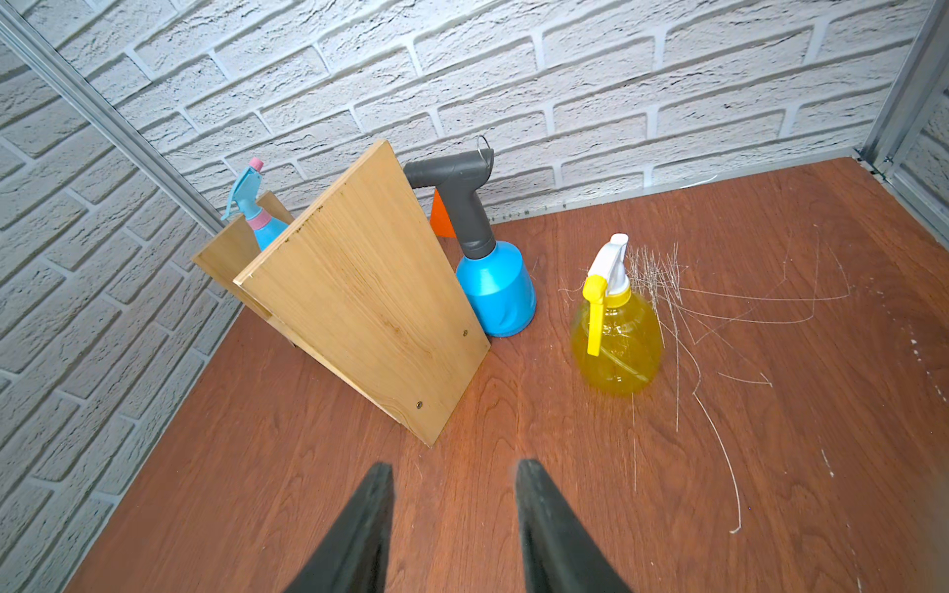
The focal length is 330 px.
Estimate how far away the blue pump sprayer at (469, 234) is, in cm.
41.2
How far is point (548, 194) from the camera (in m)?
0.615
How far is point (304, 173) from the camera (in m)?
0.669
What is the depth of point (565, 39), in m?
0.444
